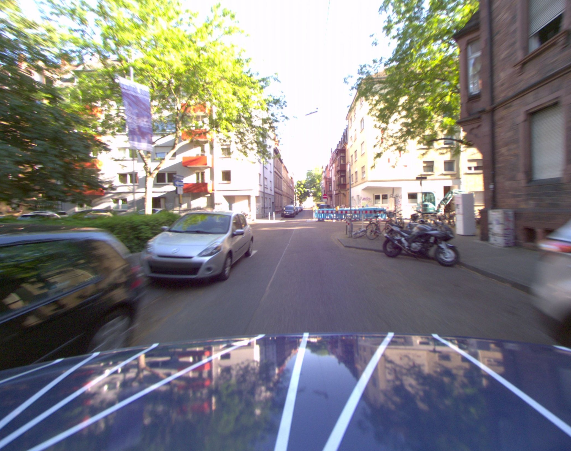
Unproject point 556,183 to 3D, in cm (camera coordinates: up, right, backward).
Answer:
(109, 707, -587)

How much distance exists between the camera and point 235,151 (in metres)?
23.5

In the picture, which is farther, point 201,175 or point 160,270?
point 201,175

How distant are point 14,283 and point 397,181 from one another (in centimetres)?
2676

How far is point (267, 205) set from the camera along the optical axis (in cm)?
3555

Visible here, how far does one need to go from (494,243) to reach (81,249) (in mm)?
9908

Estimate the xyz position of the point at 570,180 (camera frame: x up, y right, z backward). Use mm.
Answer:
(1073, 6880, -5397)

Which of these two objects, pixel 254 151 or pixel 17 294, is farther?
pixel 254 151

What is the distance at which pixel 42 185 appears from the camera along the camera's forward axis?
29.1 feet

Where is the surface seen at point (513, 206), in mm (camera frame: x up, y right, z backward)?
(598, 7081, -7168)

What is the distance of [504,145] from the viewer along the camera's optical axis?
7318 millimetres

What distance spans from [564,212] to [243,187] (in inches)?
969

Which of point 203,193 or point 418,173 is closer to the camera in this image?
point 418,173

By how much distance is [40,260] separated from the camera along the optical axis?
2.22 metres

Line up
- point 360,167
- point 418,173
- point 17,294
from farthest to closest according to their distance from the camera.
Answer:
point 360,167
point 418,173
point 17,294

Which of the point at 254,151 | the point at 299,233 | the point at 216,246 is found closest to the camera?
the point at 216,246

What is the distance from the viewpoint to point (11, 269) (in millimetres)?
1994

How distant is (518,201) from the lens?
6.98m

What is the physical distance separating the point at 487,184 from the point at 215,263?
9051mm

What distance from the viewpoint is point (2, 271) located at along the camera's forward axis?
1915 mm

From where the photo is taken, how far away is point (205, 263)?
5200mm

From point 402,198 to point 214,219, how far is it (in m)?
23.1

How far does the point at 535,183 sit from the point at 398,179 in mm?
19030
